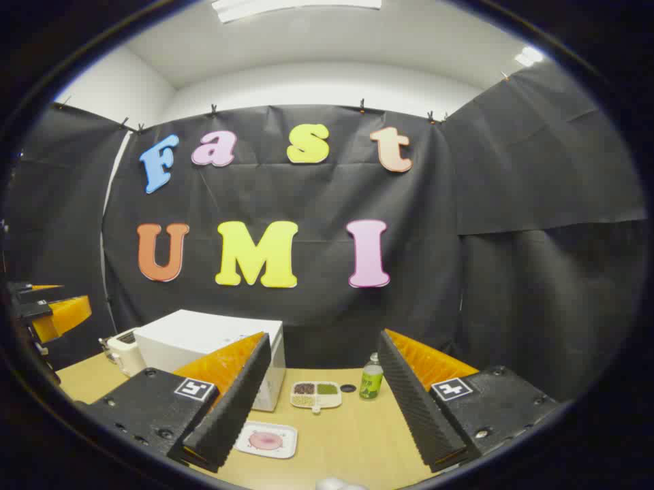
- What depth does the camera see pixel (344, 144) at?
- 896 millimetres.
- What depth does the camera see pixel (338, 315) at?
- 840 millimetres.
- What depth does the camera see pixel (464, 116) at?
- 702 millimetres.
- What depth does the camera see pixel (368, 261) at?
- 856 millimetres.
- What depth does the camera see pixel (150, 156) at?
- 793 millimetres.
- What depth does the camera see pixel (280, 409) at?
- 461 millimetres.
